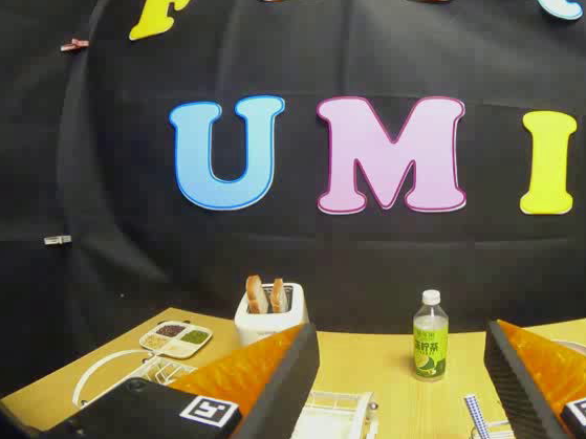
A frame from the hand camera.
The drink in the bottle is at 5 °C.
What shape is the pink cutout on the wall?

It is shaped like the letter M.

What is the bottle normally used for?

Holding a drink

Let me know the depth of the toaster at [270, 310]. Tell me briefly.

25.6 inches or so.

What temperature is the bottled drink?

The bottled drink is at 5 °C.

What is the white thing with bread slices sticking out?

It is a toaster.

